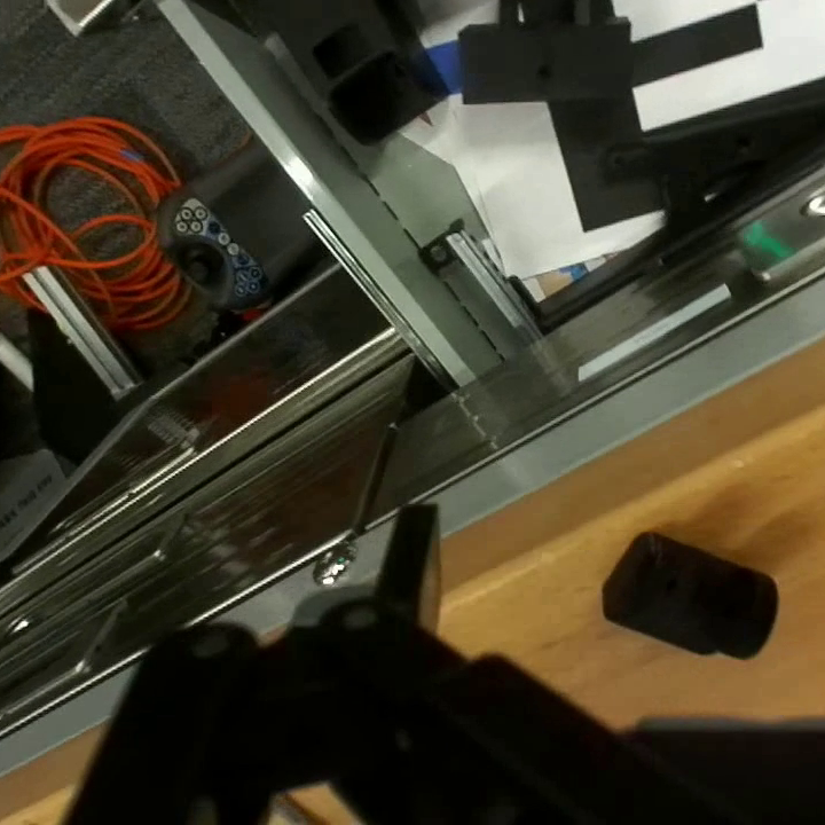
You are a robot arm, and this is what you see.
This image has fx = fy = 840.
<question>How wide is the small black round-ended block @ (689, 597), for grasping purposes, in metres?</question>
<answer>It measures about 0.029 m.</answer>
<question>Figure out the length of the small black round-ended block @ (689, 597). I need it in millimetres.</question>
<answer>47 mm.</answer>
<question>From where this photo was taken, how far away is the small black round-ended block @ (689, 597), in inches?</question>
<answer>Estimated at 9.2 in.</answer>
